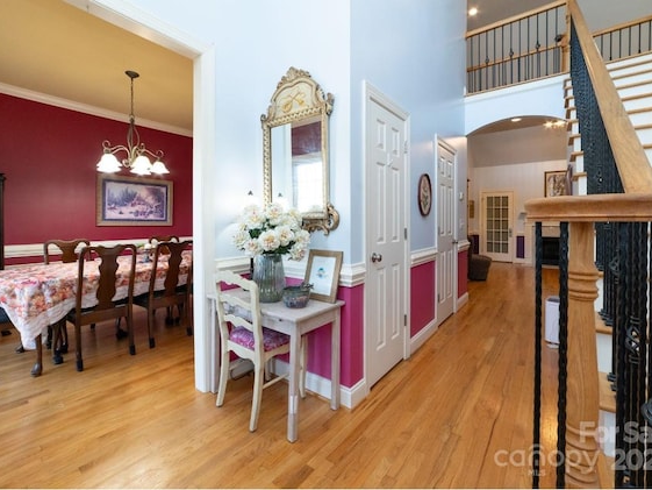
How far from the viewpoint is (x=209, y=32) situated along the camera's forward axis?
217cm

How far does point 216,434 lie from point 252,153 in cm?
194

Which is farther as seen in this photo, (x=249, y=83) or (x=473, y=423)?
(x=249, y=83)

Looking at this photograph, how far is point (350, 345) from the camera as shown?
209 cm

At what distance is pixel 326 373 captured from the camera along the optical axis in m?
2.20

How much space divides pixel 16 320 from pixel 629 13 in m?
10.3

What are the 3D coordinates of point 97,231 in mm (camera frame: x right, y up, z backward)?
(-3271, 199, -4481)

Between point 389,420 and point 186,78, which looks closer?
point 389,420

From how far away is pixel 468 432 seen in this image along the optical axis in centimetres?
182

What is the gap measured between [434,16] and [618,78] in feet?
6.81

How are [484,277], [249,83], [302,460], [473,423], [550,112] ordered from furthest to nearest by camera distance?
[484,277], [550,112], [249,83], [473,423], [302,460]

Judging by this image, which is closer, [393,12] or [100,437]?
[100,437]

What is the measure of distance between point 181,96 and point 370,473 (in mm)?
4504

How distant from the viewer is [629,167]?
800 mm

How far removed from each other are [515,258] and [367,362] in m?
8.31

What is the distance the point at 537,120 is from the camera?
16.4ft

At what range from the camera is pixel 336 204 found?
6.93 feet

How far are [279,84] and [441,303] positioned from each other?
289cm

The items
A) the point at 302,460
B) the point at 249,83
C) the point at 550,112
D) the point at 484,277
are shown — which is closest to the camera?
the point at 302,460

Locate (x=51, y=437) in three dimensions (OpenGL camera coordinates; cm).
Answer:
(-155, -108, -177)

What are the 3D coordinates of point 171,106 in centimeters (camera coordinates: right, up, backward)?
(-218, 195, -442)

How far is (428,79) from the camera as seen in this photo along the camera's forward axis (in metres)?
3.32

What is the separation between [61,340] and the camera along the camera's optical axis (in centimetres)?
283
